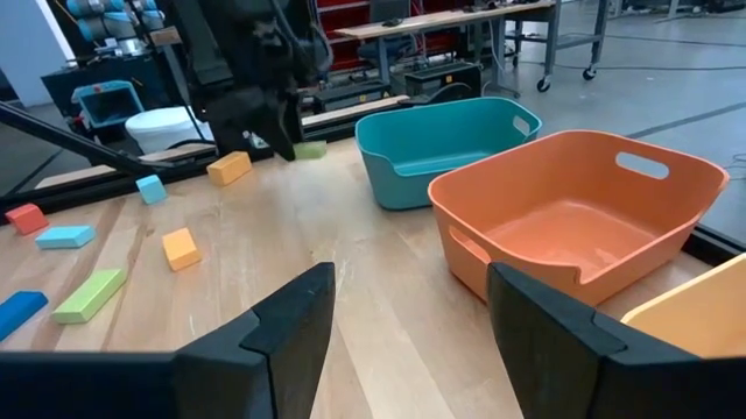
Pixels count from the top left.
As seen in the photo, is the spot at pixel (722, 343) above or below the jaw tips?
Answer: In the photo, the spot at pixel (722, 343) is below the jaw tips.
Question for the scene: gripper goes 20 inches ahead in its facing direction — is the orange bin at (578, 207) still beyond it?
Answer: no
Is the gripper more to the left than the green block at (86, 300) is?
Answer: no
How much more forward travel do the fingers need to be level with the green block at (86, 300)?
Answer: Looks like 20.5 centimeters.
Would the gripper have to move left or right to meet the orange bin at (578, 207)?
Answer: It's right for the orange bin at (578, 207).
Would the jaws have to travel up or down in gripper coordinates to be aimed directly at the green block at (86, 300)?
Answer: Move the gripper down.
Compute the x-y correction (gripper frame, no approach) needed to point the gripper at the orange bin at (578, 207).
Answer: Move the gripper 20.2 centimeters right and 7.9 centimeters down.
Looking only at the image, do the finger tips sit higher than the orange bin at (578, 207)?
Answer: No.
